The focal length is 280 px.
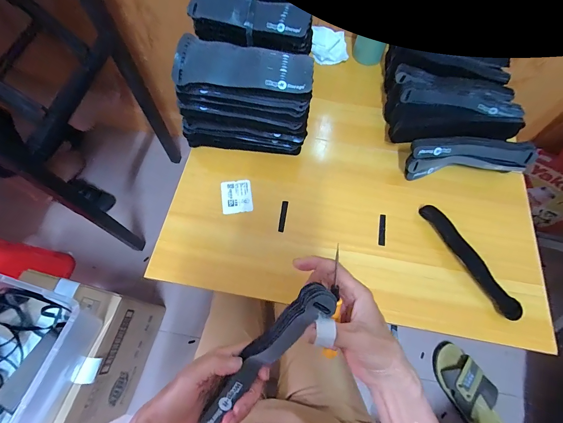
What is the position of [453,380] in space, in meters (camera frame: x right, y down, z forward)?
(0.476, 0.468, 0.787)

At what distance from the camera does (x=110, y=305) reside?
599 mm

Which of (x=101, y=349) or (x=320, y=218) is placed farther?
(x=101, y=349)

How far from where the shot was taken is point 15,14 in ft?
1.522

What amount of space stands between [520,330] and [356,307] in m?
0.304

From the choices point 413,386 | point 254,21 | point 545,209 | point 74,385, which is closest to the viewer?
point 413,386

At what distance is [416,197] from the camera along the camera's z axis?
1.612ft

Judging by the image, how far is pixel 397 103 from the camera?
51.0 cm

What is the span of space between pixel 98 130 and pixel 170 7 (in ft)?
1.966

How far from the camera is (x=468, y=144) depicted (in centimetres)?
45.7

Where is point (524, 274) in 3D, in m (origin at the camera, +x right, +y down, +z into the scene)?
(0.375, 0.097, 0.438)

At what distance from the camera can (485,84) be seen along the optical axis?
488 mm

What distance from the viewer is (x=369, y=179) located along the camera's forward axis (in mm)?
501

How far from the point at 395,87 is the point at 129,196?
0.944 metres

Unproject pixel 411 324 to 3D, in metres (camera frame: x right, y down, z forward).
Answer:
(0.206, 0.179, 0.450)

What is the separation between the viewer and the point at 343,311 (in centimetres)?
29.3

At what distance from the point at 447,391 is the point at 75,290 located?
0.979 meters

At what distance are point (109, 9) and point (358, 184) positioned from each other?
2.157ft

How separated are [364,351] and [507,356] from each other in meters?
0.917

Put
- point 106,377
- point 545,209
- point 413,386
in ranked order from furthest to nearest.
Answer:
point 545,209
point 106,377
point 413,386

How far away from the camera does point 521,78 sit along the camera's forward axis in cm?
66.0

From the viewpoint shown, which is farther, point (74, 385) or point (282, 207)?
point (74, 385)

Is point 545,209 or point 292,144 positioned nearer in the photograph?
point 292,144
